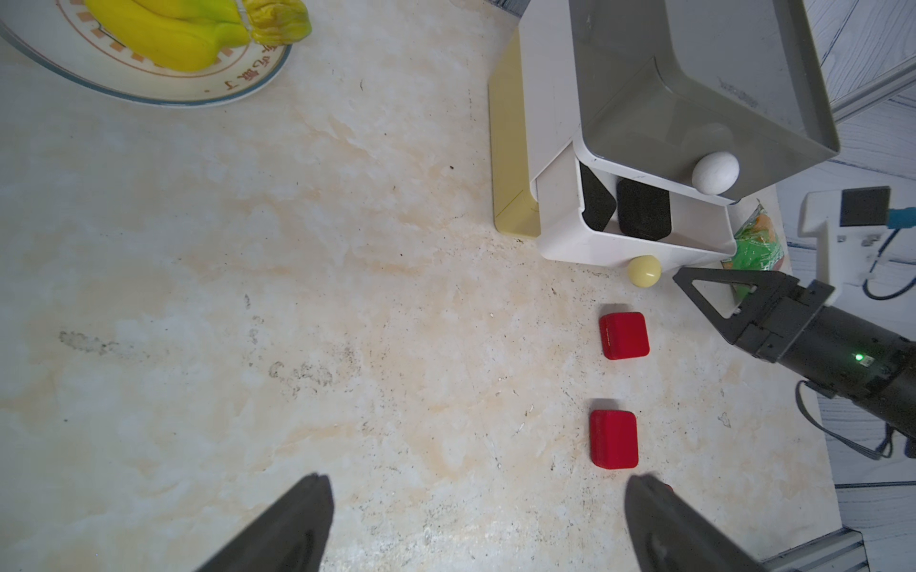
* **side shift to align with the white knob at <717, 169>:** right 0.176 metres
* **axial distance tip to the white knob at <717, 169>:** 0.181 metres
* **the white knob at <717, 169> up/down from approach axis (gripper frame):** up 0.065 metres
